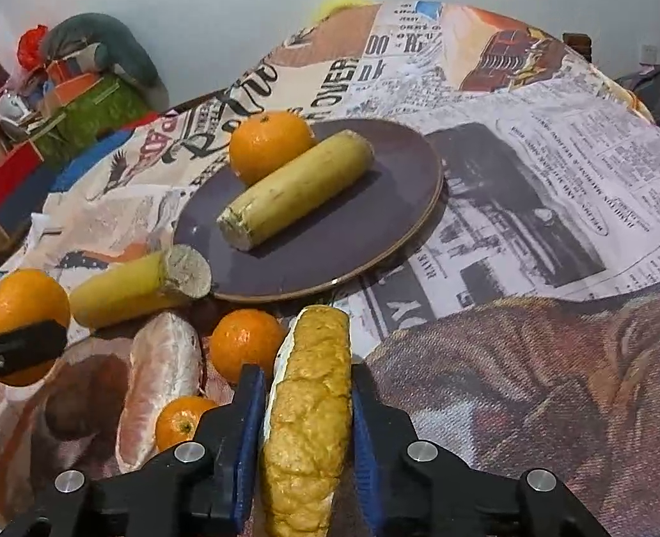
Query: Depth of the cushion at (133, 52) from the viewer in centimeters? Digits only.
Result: 137.9
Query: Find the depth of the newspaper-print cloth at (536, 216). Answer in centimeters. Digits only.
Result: 21.3
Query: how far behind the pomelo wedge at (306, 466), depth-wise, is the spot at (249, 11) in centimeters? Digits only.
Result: 122.2
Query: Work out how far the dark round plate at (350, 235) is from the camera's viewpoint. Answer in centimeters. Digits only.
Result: 24.0
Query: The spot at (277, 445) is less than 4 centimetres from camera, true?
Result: No.
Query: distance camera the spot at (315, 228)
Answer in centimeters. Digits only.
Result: 25.4
